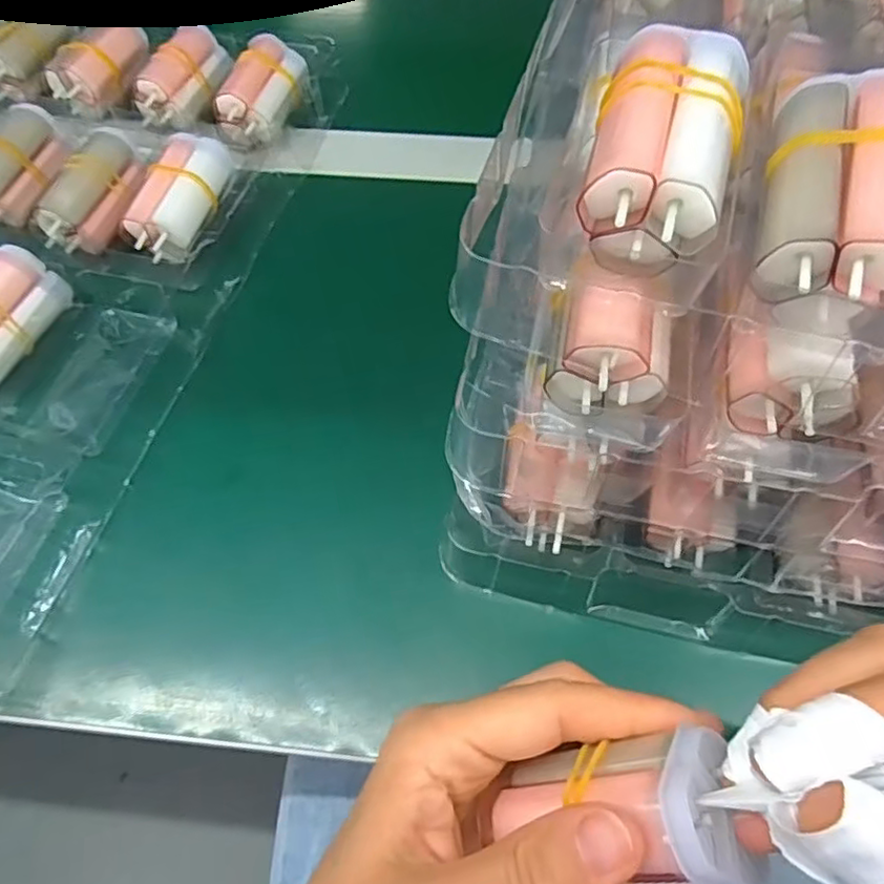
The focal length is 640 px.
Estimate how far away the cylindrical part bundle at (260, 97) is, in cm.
36.9
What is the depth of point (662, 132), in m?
0.162
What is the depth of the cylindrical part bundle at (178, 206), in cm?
32.8
